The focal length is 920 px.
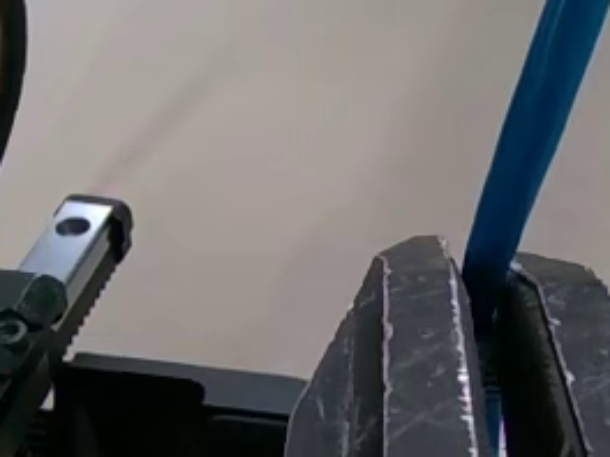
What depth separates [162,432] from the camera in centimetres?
14.7

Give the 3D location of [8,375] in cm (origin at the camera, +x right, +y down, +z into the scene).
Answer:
(-3.8, 1.9, 12.2)

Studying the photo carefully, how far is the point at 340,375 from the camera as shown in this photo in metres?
0.07

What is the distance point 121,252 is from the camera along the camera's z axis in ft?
0.57

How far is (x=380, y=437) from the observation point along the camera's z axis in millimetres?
65

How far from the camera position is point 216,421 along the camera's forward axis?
14.0 cm

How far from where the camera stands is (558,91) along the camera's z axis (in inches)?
3.13

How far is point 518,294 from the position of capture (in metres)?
0.08

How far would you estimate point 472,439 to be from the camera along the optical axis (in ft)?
0.21

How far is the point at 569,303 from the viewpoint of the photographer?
79 millimetres
